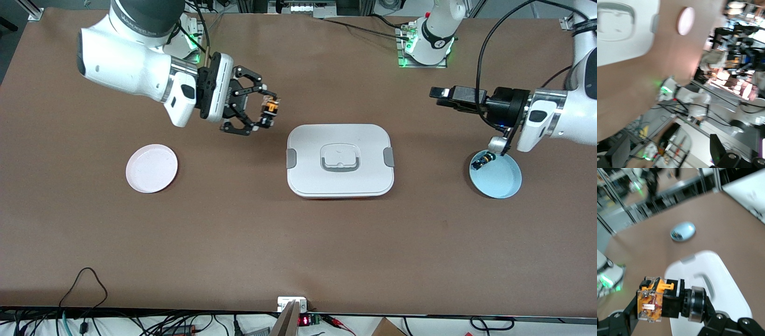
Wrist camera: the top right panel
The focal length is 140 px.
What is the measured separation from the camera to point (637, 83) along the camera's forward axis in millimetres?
834

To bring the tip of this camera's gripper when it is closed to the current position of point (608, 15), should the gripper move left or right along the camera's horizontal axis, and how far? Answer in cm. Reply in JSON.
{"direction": "left", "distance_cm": 16.8}

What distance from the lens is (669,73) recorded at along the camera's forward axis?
46.09 inches

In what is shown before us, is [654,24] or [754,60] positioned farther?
[654,24]

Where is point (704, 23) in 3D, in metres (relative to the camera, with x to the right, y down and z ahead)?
(0.221, -0.574, 1.295)

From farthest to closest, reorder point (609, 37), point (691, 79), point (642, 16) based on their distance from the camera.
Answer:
point (691, 79), point (642, 16), point (609, 37)

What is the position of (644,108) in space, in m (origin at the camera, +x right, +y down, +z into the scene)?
(-0.292, 0.194, 1.074)

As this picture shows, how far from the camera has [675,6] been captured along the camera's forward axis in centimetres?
79.6

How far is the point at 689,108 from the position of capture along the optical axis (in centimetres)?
105.7

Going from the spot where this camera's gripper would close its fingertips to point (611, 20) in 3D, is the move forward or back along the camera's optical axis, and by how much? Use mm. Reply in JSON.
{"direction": "forward", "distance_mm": 185}

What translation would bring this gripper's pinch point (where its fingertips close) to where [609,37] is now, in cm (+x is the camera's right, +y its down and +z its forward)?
(-18.2, -19.0, 20.2)

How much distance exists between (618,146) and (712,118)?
3.477 feet

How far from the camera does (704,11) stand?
1.158 m

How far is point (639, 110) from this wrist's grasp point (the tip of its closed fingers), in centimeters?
91.9

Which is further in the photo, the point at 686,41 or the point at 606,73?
the point at 686,41

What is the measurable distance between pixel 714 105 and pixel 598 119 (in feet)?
2.711

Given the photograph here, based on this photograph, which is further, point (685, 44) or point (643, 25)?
point (685, 44)

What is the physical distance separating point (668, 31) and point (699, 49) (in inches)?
29.36

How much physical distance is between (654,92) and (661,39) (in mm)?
444

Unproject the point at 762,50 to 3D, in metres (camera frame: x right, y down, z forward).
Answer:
(0.261, -0.106, 0.435)

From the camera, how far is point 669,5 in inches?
29.28

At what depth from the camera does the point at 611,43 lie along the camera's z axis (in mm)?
378

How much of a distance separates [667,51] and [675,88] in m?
0.321

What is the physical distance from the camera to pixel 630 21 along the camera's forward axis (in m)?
0.395

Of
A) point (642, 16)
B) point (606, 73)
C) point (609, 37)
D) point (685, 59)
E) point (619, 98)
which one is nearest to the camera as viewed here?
point (609, 37)

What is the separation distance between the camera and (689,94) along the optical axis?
112.4 cm

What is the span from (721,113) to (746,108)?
0.203m
